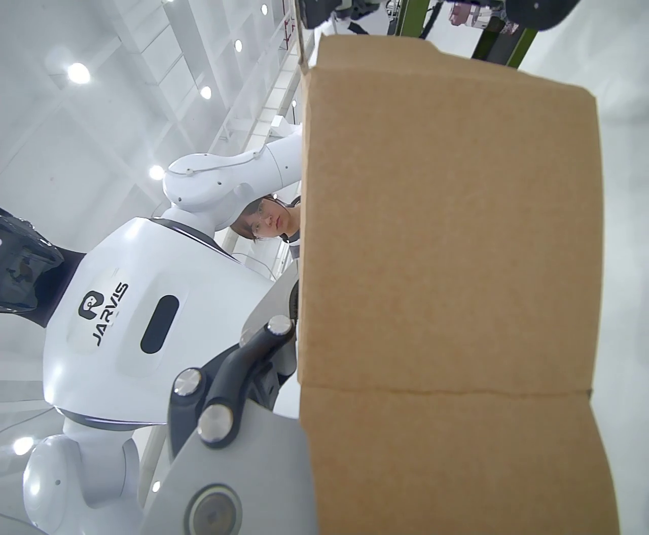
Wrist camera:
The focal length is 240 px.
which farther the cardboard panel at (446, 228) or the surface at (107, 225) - the surface at (107, 225)
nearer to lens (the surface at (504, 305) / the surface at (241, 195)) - the surface at (504, 305)
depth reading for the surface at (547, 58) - 29cm
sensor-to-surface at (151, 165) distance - 396cm
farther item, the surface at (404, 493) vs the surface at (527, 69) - the surface at (527, 69)
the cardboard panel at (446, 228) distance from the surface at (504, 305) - 2cm
